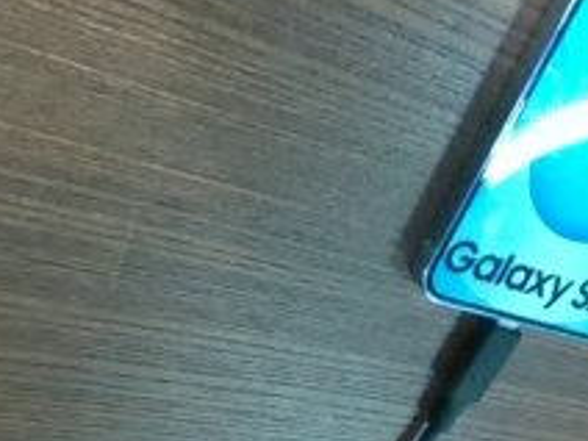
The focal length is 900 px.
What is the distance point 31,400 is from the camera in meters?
0.20

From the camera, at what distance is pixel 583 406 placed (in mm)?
270

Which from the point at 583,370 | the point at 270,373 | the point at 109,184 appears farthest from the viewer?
the point at 583,370

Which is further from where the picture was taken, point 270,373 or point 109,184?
point 270,373

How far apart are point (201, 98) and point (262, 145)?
18 millimetres

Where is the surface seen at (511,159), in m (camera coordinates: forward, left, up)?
(0.205, -0.050, 0.014)

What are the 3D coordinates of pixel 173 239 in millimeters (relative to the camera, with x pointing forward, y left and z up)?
(191, 25, -4)

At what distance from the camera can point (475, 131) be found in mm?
206

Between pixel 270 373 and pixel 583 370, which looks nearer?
pixel 270 373

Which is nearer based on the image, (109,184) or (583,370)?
(109,184)

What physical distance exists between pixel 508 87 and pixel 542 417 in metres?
0.11

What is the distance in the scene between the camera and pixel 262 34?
0.577ft

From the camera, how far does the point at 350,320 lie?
220 mm

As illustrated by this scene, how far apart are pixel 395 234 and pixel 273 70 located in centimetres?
5.4

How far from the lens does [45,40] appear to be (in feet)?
0.53

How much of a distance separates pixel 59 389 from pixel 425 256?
8.7 centimetres

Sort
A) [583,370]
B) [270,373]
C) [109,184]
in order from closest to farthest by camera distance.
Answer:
1. [109,184]
2. [270,373]
3. [583,370]

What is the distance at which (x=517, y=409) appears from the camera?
0.26 metres

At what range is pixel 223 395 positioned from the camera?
0.709ft

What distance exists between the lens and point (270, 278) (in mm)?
205

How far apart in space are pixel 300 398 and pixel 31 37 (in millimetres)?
111

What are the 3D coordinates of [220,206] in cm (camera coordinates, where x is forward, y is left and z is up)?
(19.1, 1.5, 0.3)

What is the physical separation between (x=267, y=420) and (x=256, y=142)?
7.5 cm
